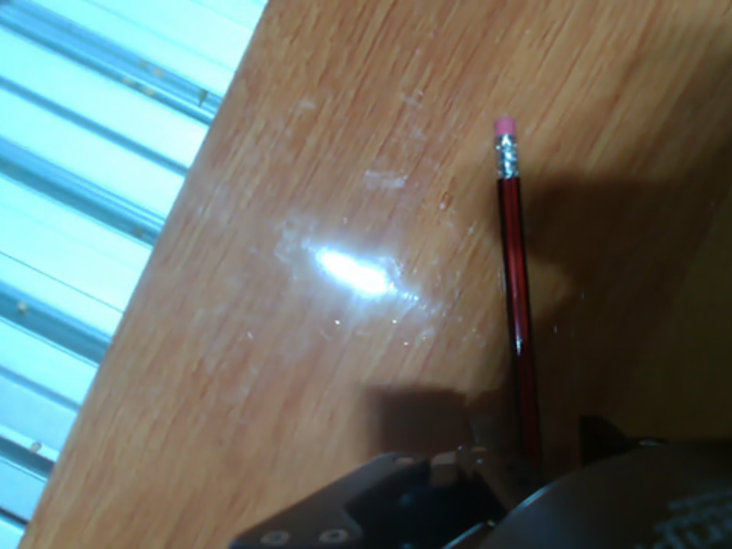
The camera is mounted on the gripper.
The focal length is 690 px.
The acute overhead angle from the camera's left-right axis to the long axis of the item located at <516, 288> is 84 degrees.
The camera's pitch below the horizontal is 84 degrees.
